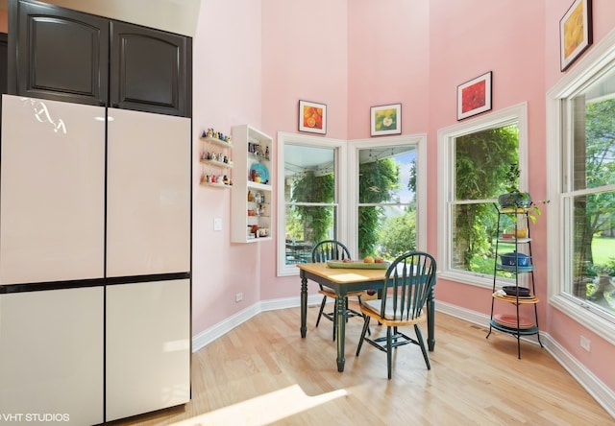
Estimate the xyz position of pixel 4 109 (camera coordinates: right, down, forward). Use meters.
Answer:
(-1.55, -0.53, 1.61)

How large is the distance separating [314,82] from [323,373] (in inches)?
145

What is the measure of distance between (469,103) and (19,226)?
4.22 meters

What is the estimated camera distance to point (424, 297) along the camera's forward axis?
8.23ft

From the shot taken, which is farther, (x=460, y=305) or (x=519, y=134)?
(x=460, y=305)

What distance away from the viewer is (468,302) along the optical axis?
3.72 metres

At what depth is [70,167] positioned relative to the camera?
1734mm

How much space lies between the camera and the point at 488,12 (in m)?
3.54

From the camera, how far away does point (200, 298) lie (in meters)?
2.98

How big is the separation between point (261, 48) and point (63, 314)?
366 cm

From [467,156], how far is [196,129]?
3.15 metres

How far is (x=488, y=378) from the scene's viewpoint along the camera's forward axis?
7.88 ft

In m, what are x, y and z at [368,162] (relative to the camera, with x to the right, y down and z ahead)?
(0.90, -0.75, 4.65)

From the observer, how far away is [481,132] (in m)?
3.70

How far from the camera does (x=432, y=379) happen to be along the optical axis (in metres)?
2.38

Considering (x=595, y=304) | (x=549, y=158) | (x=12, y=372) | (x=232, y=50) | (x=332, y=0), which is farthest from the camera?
(x=332, y=0)

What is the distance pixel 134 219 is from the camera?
6.14ft

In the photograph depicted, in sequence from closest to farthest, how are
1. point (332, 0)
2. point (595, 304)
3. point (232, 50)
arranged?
1. point (595, 304)
2. point (232, 50)
3. point (332, 0)

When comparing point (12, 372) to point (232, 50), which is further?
point (232, 50)

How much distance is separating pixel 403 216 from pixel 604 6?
9.25ft

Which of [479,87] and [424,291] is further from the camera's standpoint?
[479,87]

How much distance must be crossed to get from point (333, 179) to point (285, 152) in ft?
2.75

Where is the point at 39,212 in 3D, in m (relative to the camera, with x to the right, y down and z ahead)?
(-1.43, 0.00, 1.67)
